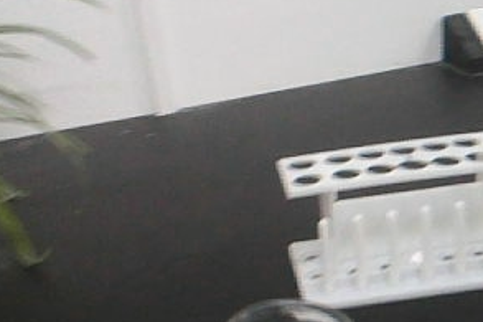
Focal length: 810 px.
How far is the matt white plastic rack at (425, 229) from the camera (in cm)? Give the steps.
Physical span: about 13.7 cm
Opposite edges: (413, 139), (434, 294)
Span in the image = sqrt((434 - 413)^2 + (294 - 139)^2) = 156 px
Depth = focal length * physical span / span in the image = 810 * 13.7 / 156 = 71.1 cm
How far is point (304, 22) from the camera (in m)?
1.157
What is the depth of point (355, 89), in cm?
115.2
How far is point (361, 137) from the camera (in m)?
0.986
